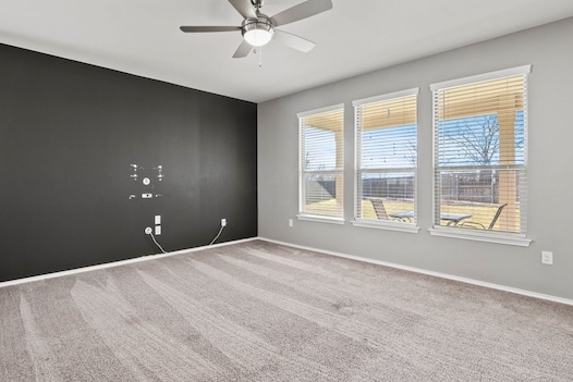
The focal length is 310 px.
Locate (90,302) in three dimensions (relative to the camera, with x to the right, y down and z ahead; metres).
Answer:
(-1.87, 1.06, 2.82)

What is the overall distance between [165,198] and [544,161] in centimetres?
460

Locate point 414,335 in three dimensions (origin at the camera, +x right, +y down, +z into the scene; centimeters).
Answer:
(94, 107, 241)

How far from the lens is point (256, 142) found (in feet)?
19.6

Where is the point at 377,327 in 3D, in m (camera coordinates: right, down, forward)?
(0.71, 1.07, 2.53)

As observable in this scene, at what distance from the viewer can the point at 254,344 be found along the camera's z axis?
222 cm

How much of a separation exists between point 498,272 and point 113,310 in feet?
12.6

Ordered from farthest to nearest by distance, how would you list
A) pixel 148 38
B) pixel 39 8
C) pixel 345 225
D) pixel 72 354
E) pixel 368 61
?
pixel 345 225 > pixel 368 61 > pixel 148 38 > pixel 39 8 > pixel 72 354

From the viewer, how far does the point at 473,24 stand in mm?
3072

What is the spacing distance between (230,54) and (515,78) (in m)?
3.08

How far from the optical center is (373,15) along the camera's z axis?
283 centimetres

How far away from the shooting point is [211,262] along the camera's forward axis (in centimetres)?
424

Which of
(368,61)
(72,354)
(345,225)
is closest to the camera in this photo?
(72,354)

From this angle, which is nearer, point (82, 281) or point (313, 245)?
point (82, 281)

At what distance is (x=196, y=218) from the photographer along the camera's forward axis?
4.99 meters

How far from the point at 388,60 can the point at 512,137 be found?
64.0 inches

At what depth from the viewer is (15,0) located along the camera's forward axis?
2341mm

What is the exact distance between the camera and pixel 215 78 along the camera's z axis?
4.44 m

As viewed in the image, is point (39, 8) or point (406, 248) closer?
point (39, 8)

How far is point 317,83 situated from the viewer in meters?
4.79

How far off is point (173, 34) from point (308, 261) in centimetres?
329

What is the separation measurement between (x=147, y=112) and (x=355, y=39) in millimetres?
3030

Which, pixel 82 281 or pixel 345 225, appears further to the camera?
pixel 345 225
